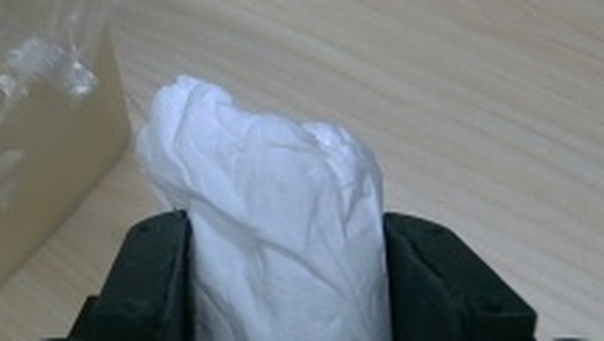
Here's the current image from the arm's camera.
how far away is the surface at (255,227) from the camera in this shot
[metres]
I'd say 0.092 metres.

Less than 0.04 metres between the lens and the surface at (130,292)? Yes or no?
no

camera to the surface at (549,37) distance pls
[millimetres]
288 millimetres from the camera.

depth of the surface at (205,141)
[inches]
I'd say 4.0 inches.

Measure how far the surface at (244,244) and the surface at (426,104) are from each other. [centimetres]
It's about 18.6 centimetres.

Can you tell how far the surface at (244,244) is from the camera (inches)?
I'd say 3.6 inches.

